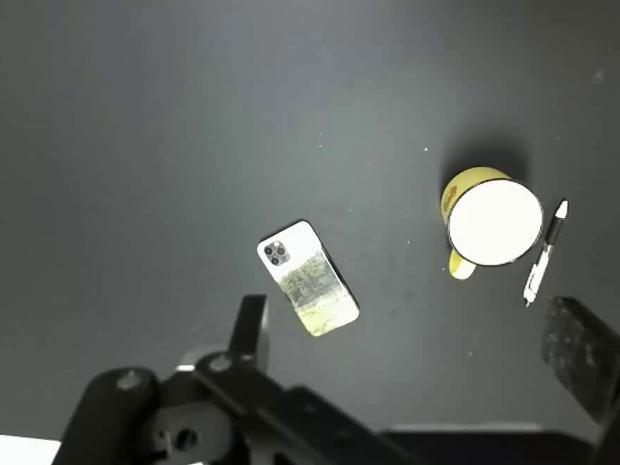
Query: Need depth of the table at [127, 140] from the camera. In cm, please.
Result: 61.3
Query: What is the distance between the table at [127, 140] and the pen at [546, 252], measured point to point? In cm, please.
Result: 52.1
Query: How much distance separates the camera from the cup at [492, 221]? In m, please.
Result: 0.526
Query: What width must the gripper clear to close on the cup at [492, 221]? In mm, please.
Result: 98
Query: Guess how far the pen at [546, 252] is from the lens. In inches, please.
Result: 24.5
